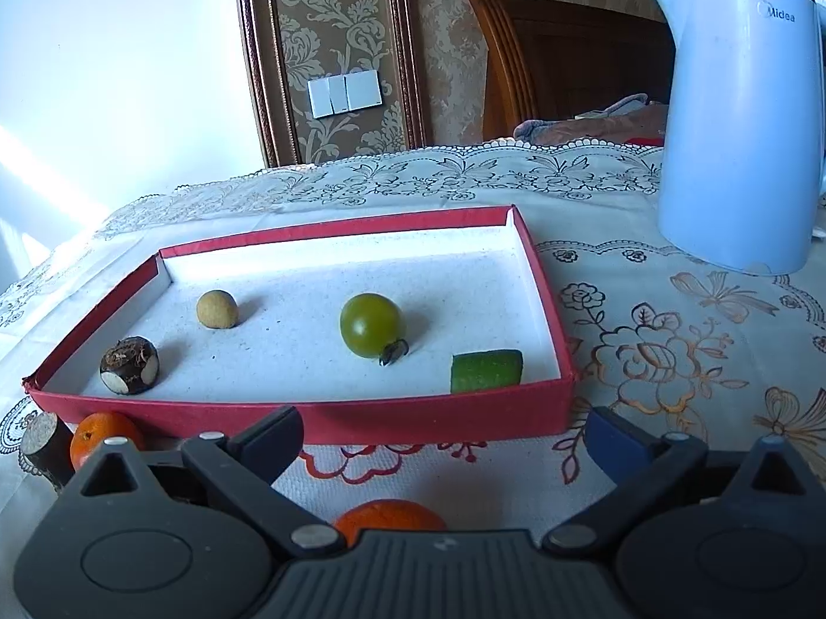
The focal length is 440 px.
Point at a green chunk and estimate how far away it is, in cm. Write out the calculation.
Position in the image: (487, 370)
Edges: (451, 374), (522, 364)
Size in the image = √((522 - 451)² + (374 - 364)²) = 72 px
Actual size ≈ 2.9 cm
Distance from the camera = focal length × actual size / size in the image = 440 × 2.9 / 72 = 17.7 cm
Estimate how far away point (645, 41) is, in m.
1.435
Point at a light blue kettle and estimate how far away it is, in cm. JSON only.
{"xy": [747, 170], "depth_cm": 25.1}
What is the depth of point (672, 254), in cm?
30.3
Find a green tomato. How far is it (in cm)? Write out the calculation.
Position in the image: (369, 321)
Edges: (345, 343), (394, 303)
Size in the image = √((394 - 345)² + (343 - 303)²) = 63 px
Actual size ≈ 3.3 cm
Distance from the camera = focal length × actual size / size in the image = 440 × 3.3 / 63 = 23.0 cm
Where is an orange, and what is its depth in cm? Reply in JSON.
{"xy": [101, 425], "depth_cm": 15.8}
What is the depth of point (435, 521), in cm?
12.5
